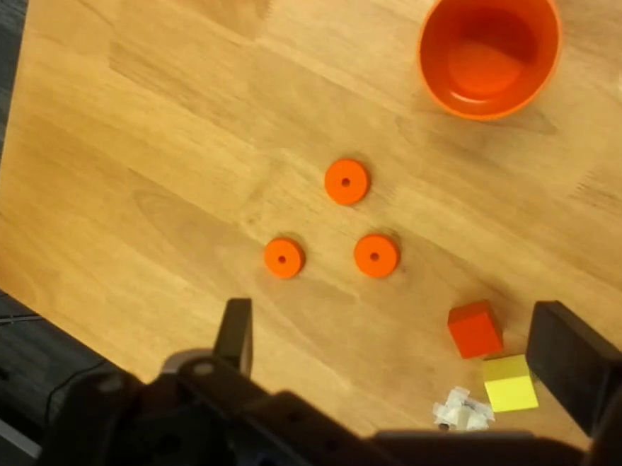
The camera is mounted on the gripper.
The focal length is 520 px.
1. If the robot picked up the yellow block located at (509, 391), which way would it have to carry it in the image to reach the cup, down or up?
A. down
B. up
B
2. width of the red-orange block located at (471, 326) more than 3 inches?
A. No
B. Yes
A
3. Looking at the picture, is the red-orange block located at (471, 326) down or up from the cup? Just say which.
A. down
B. up
A
4. Which side of the image should the yellow block located at (509, 391) move toward to become horizontally centred?
A. right
B. left
B
